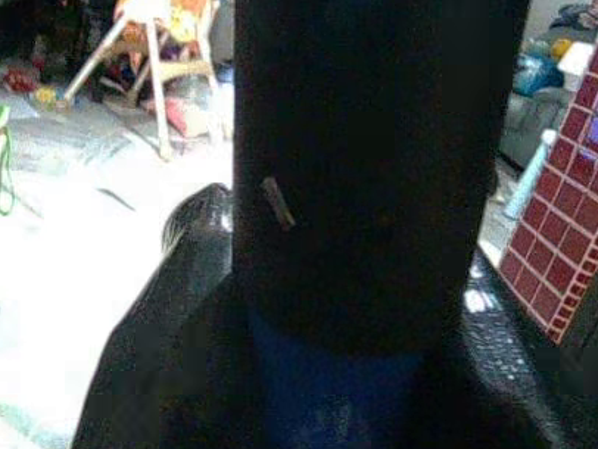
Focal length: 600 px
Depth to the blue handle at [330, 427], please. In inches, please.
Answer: 2.6in
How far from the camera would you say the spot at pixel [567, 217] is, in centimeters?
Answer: 84.9cm
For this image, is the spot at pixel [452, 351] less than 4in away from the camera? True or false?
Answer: true
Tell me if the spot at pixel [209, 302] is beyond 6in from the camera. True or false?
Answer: false
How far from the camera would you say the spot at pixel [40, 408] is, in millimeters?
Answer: 1089mm
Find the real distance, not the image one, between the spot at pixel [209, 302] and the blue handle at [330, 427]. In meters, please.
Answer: 0.018m
